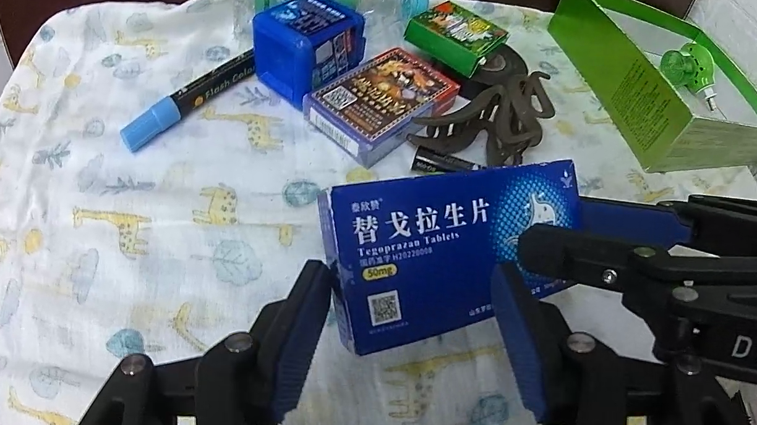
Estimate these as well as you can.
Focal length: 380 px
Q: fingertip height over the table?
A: The drop is 43 millimetres.
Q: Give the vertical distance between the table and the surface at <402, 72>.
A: It's 16 millimetres up.
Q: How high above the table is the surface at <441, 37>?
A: It's 35 millimetres up.
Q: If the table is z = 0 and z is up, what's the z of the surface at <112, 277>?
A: It's 0 millimetres up.
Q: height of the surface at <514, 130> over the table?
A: It's 27 millimetres up.
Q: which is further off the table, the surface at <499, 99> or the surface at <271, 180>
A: The surface at <499, 99> is higher.
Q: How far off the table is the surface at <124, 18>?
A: It's 25 millimetres up.
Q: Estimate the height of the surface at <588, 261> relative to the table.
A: Its height is 73 millimetres.
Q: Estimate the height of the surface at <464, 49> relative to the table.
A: Its height is 36 millimetres.
